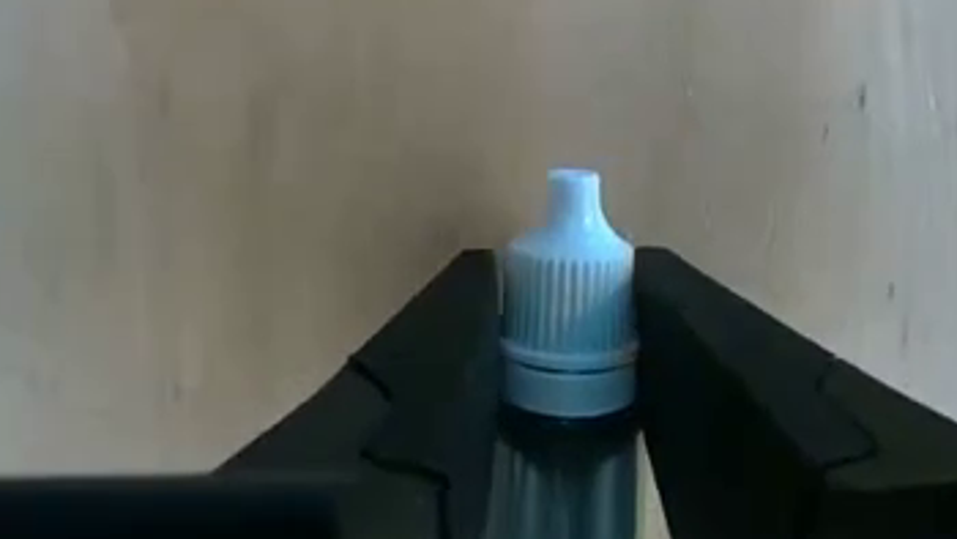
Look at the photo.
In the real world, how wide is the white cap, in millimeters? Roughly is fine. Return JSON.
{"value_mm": 14}

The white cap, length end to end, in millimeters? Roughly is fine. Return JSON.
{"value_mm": 26}

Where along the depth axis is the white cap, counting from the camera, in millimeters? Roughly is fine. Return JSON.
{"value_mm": 94}

